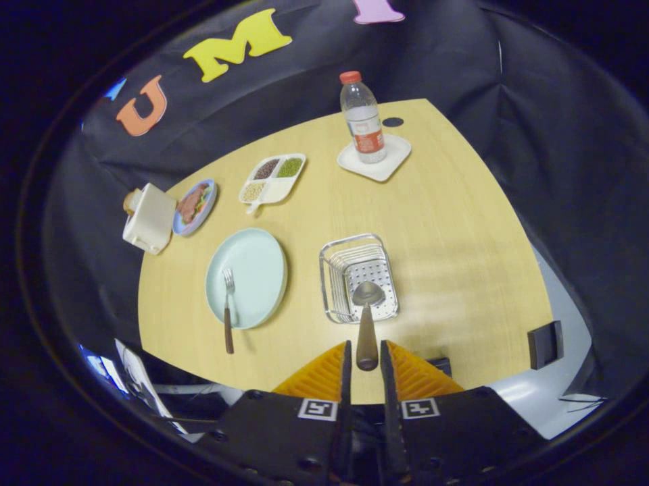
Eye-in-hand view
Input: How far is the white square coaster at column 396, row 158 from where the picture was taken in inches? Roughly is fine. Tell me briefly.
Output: Somewhere near 16 inches.
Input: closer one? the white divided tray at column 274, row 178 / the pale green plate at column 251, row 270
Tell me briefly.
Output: The pale green plate, by the look of it.
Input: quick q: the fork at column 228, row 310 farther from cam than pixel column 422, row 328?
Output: Yes.
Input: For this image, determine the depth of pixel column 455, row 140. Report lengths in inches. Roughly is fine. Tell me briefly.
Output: Estimated at 15 inches.
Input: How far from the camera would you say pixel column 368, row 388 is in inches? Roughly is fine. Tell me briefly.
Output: Its depth is about 9 inches.
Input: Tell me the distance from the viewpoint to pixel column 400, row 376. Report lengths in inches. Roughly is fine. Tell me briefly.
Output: The camera is 3 inches from pixel column 400, row 376.
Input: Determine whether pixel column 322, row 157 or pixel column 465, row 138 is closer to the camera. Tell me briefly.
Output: That's pixel column 322, row 157.
